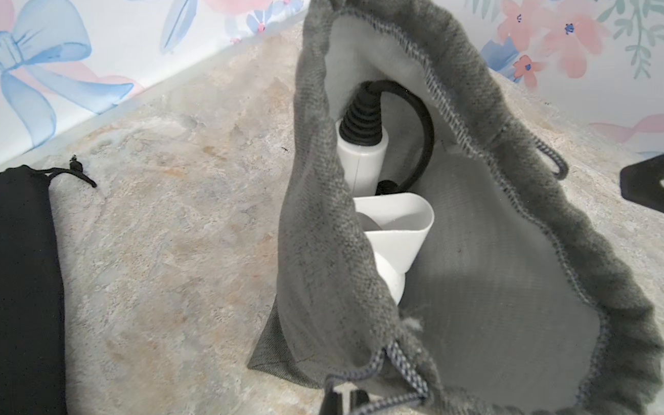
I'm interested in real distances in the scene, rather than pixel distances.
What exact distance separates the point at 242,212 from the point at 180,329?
10.9 cm

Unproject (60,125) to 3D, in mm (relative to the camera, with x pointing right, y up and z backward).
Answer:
(-299, 85, -391)

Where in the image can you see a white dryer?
[393,230]

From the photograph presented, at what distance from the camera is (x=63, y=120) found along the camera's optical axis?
1.286ft

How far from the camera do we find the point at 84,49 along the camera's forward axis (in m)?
0.369

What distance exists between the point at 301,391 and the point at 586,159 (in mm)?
400

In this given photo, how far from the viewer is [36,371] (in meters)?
0.249

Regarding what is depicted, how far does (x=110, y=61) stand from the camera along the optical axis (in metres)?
0.393

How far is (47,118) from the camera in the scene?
37.9 cm

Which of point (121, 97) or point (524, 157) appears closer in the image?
point (524, 157)

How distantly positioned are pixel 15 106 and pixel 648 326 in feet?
1.653

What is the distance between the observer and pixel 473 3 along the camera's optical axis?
51.0cm

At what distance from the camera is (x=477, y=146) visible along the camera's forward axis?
0.131m

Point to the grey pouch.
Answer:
[319,228]

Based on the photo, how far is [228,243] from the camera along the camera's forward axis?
1.045ft

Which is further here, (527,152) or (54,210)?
(54,210)

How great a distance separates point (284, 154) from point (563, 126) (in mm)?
352

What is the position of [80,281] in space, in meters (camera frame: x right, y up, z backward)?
(-0.208, -0.057, -0.294)

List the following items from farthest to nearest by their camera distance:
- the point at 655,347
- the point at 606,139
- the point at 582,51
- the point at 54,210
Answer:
the point at 582,51 → the point at 606,139 → the point at 54,210 → the point at 655,347
